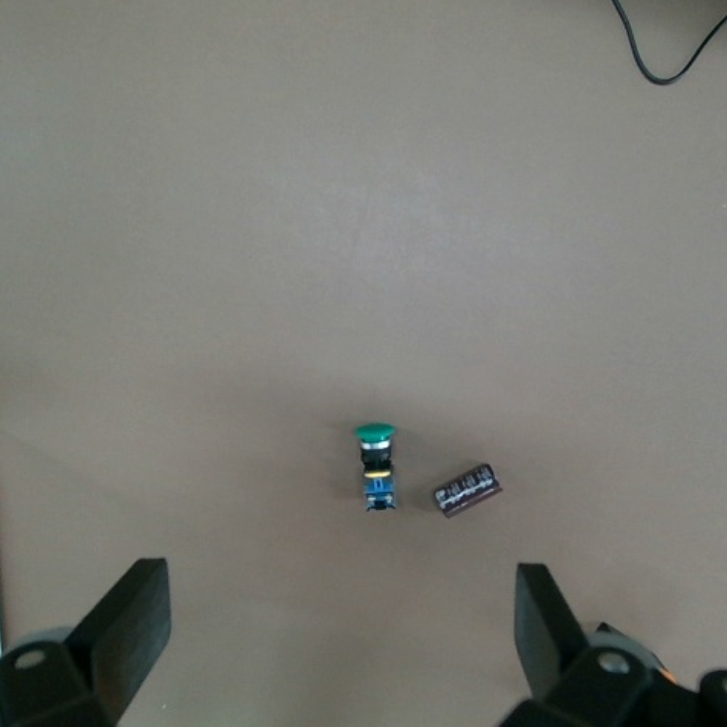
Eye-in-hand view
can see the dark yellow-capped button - no
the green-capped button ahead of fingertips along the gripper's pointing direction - 15 inches
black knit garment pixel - not visible
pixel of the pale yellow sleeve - can't see any pale yellow sleeve
